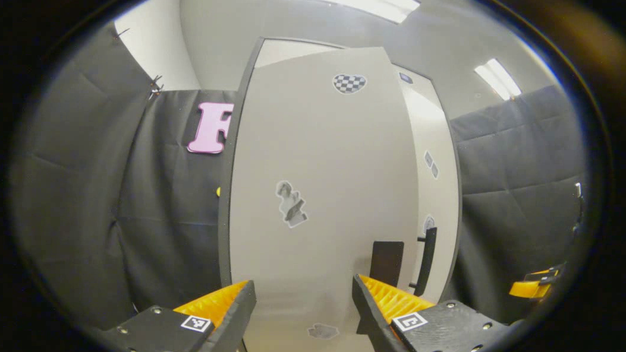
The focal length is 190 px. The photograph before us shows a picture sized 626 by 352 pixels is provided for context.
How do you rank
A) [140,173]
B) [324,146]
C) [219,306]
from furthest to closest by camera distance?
[140,173] → [324,146] → [219,306]

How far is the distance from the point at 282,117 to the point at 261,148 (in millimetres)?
64

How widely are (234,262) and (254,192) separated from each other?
0.13 metres

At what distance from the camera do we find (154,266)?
0.54 metres

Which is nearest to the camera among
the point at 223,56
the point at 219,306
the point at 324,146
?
the point at 219,306

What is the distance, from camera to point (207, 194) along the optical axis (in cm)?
77.3

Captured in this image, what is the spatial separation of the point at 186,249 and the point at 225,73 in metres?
2.44

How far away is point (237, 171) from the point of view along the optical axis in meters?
0.28

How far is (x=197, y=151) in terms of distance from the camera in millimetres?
804

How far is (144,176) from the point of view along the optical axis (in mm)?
644

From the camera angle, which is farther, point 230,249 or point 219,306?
point 230,249

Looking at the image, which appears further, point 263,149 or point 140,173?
point 140,173

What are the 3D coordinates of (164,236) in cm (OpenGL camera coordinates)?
(-67.0, -30.6, -62.2)

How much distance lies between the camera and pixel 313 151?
256mm

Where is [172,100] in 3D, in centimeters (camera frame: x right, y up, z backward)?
(-81.2, 52.7, -80.9)

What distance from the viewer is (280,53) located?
0.35 metres

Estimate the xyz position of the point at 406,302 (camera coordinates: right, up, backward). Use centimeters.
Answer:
(6.0, -8.6, -8.0)

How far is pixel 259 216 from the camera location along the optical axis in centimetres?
25.7

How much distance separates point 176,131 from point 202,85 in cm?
206.5

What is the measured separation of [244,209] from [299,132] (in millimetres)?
153

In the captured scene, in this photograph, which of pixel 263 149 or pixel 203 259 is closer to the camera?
pixel 263 149

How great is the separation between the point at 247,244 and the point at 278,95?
0.905ft

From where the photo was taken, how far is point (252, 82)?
317 mm
